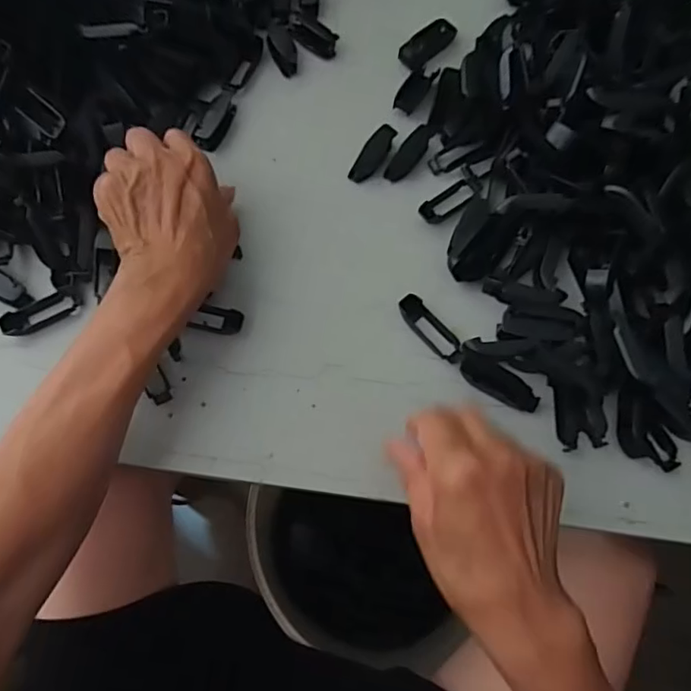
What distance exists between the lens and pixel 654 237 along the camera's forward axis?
0.392 m

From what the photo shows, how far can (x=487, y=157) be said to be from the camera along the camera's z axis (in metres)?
0.446

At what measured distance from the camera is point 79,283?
15.39 inches

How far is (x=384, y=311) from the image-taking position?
0.405 meters

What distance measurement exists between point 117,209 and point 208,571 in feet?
2.303

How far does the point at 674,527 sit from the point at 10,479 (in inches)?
15.16

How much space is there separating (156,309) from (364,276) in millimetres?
158

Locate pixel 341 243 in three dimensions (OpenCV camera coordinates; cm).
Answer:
(-0.4, -7.5, 41.8)

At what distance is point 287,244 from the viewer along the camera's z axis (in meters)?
0.415

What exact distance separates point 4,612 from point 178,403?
0.519 ft

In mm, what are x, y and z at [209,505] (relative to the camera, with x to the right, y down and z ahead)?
(-224, 263, 880)

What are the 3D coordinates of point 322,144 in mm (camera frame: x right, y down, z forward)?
(-20, -160, 455)

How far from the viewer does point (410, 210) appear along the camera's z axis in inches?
16.88

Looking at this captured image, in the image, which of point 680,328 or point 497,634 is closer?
point 497,634

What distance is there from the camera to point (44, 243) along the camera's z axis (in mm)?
379

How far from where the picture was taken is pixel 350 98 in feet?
1.545

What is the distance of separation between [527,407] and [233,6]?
39.5 cm

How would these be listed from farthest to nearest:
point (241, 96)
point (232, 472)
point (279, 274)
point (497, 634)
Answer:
point (241, 96) > point (279, 274) > point (232, 472) > point (497, 634)

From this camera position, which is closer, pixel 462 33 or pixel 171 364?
pixel 171 364

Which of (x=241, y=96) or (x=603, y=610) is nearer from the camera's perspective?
(x=603, y=610)

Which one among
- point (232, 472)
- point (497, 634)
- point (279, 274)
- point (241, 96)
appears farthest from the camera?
point (241, 96)

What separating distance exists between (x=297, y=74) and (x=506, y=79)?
0.557ft

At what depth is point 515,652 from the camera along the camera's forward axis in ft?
0.849
